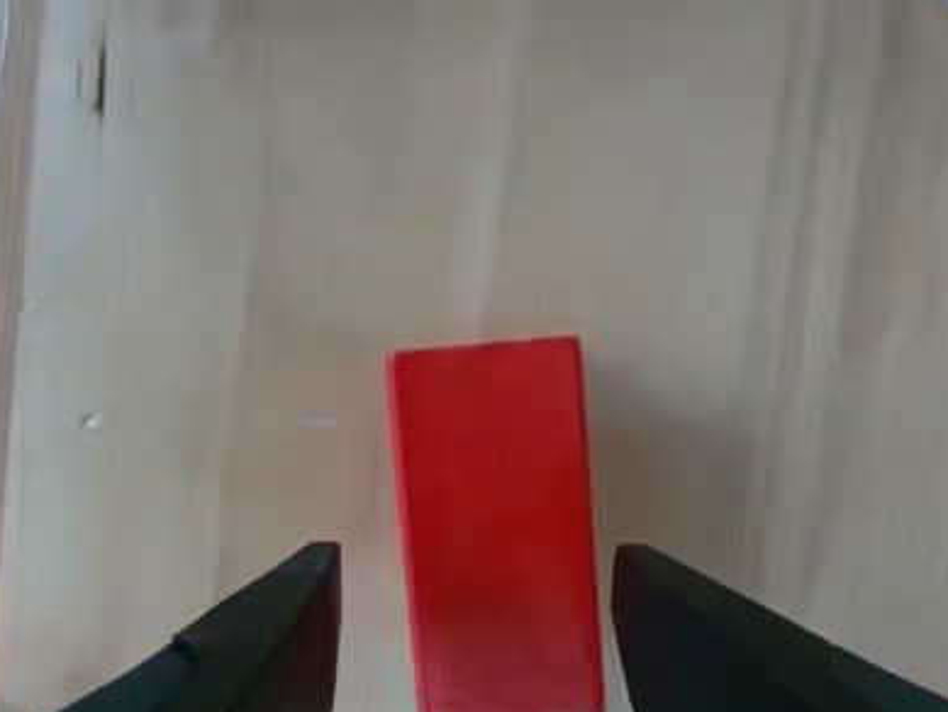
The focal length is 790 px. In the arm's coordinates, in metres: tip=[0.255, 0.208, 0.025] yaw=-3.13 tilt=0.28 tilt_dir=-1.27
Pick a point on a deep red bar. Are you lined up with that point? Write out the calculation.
Deep red bar: at (488, 532)
Going straight down, the gripper lands at: (493, 568)
Offset right in the picture ≈ 0.000 m
Offset up in the picture ≈ 0.005 m
Picture right, in the arm's axes = (cos(yaw), sin(yaw)) = (cos(-3.13), sin(-3.13)) = (-1.000, -0.012)
Picture up, in the arm's axes = (-sin(yaw), cos(yaw)) = (0.012, -1.000)
Move = offset right × picture right + offset up × picture up = 0.000 × (-1.000, -0.012) + 0.005 × (0.012, -1.000) = (0.000, -0.005) m
New position = tip + move = (0.255, 0.208) + (0.000, -0.005) = (0.255, 0.203) m
Length of the move = √(0.000² + (-0.005)²) = 0.005 m
Lined up (within 0.02 m)? 0.005 < 0.02, so yes
